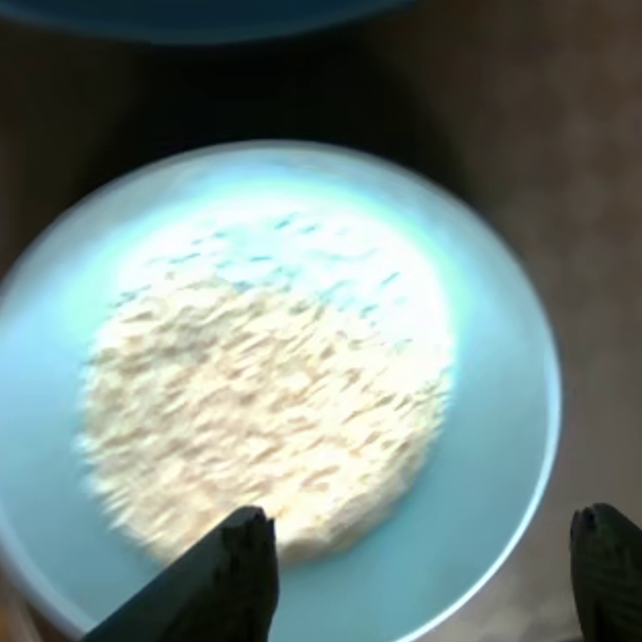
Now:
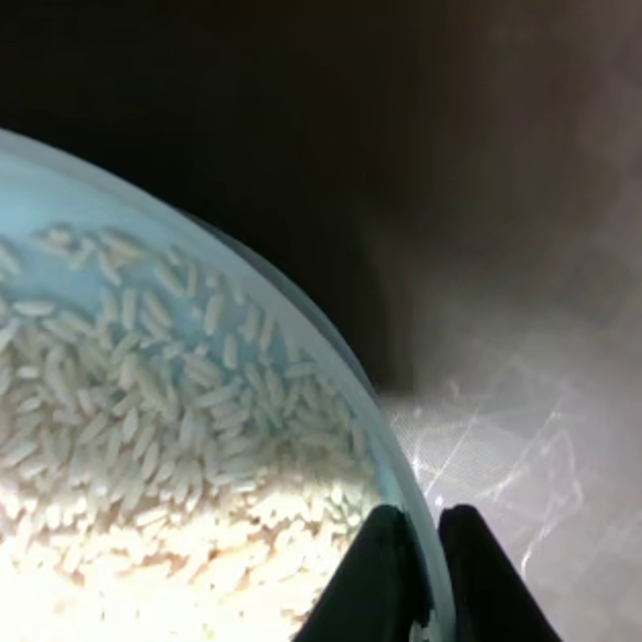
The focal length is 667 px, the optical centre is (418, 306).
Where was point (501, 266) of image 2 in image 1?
[573, 261]
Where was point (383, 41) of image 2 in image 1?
[521, 130]
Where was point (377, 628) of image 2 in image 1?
on the gripper
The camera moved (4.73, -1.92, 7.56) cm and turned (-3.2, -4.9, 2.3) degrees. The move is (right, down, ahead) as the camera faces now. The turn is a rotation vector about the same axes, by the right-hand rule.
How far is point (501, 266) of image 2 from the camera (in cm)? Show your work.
Match in image 1: (573, 261)
Lens distortion: small
Without the rotation = (573, 261) rotated by (3.2, 4.9, -2.3) degrees = (633, 214)
Shift in x = 633 − 501 = 132 px
Pixels from centre = 633 − 418 = 215 px
Depth = (focal length × move right − pixels from centre × move ahead) / shift = (667 × 4.73 − 215 × 7.56) / 132 = (3154.91 − 1625.4) / 132 = 1529.51 / 132 = 11.6 cm
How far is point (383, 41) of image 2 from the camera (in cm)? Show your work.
Match in image 1: (521, 130)
Lens distortion: small
Without the rotation = (521, 130) rotated by (3.2, 4.9, -2.3) degrees = (574, 81)
Shift in x = 574 − 383 = 191 px
Pixels from centre = 574 − 418 = 156 px
Depth = (focal length × move right − pixels from centre × move ahead) / shift = (667 × 4.73 − 156 × 7.56) / 191 = (3154.91 − 1179.36) / 191 = 1975.55 / 191 = 10.3 cm
